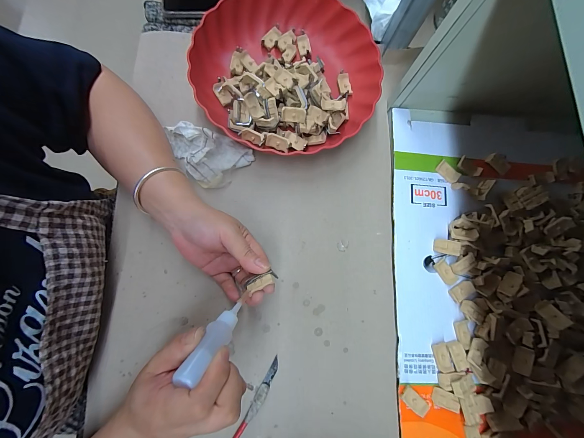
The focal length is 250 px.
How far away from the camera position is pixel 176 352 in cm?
19.7

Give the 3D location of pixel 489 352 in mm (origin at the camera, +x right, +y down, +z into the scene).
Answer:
(239, 162, 308)

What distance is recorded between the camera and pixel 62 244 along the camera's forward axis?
0.733ft

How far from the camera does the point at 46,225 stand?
212 millimetres

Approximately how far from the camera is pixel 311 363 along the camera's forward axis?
0.31 metres

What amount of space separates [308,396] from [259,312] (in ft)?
0.37

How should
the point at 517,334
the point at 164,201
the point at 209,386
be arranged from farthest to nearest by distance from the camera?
1. the point at 517,334
2. the point at 164,201
3. the point at 209,386

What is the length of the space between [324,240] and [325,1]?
332 mm

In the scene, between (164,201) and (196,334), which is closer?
(196,334)

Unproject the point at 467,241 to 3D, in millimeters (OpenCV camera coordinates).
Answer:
(223, 29, 324)

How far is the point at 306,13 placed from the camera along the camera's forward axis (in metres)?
0.37

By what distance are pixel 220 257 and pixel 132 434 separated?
166 mm

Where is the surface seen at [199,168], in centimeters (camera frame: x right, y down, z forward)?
(-11.9, -6.5, 32.6)

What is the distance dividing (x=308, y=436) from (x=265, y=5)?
0.56 metres

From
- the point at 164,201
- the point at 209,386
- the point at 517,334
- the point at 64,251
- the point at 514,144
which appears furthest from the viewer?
the point at 514,144

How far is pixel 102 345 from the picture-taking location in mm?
282

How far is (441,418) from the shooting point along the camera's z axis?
0.968 ft

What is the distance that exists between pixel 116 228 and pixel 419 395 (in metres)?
0.41

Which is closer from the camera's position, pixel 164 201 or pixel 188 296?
pixel 164 201

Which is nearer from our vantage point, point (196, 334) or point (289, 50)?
point (196, 334)

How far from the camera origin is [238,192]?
0.34 metres

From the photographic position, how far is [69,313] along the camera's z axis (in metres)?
0.23

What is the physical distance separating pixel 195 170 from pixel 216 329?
203 mm
